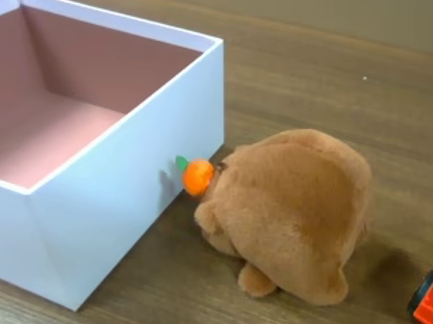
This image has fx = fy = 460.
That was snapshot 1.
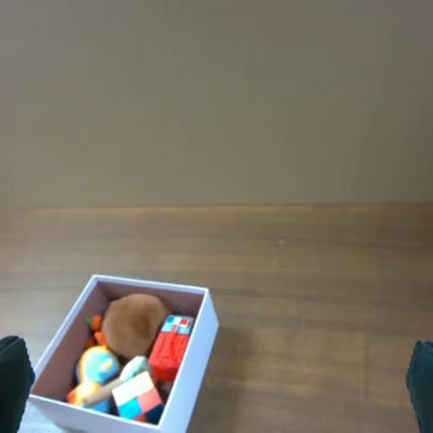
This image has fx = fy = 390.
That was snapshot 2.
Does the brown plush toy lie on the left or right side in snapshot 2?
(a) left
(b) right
(a)
